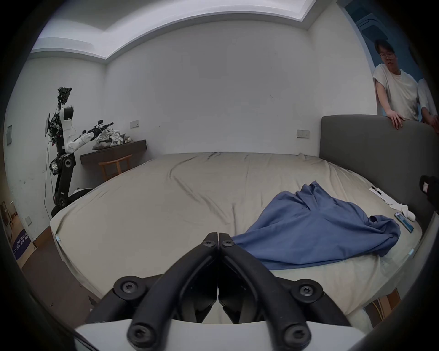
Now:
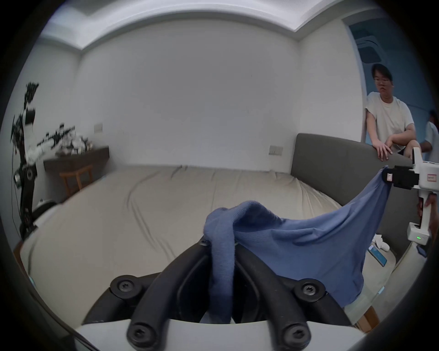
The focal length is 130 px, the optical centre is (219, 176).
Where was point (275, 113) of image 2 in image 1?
[298, 98]
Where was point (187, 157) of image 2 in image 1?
[220, 144]
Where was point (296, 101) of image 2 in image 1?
[316, 86]
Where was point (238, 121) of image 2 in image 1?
[265, 108]
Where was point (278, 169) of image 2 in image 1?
[307, 153]
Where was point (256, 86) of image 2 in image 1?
[277, 75]
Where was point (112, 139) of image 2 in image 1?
[148, 134]
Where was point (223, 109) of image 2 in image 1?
[250, 98]
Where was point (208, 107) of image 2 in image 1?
[236, 97]
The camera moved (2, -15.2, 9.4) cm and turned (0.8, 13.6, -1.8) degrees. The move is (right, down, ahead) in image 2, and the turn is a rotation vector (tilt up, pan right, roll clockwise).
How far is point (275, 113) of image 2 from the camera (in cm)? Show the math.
In image 1: (298, 98)
Lens distortion: too large to triangulate
Depth ~ 123.8 cm
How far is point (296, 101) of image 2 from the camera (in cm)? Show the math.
In image 1: (316, 86)
Lens distortion: too large to triangulate
Depth ~ 119.3 cm
